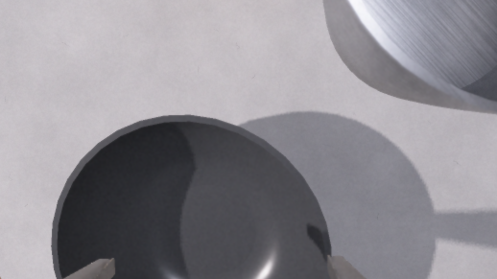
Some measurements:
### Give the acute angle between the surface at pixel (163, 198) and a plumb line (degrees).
84

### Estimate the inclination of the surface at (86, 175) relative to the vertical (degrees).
13

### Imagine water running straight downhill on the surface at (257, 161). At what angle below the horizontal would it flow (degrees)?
51

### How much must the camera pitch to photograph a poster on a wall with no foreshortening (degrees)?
79

